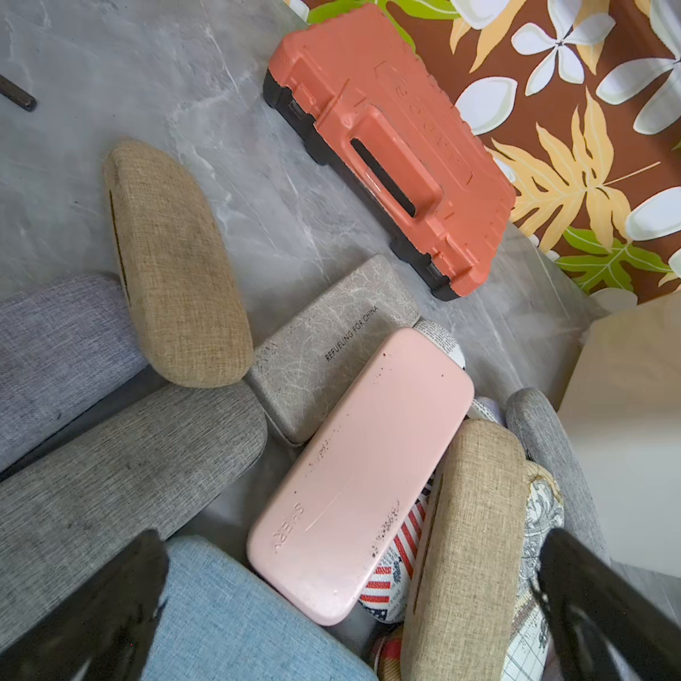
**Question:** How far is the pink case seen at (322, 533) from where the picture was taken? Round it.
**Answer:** I'd estimate 21 cm.

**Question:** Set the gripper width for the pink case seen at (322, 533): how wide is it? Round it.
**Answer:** I'd put it at 7 cm.

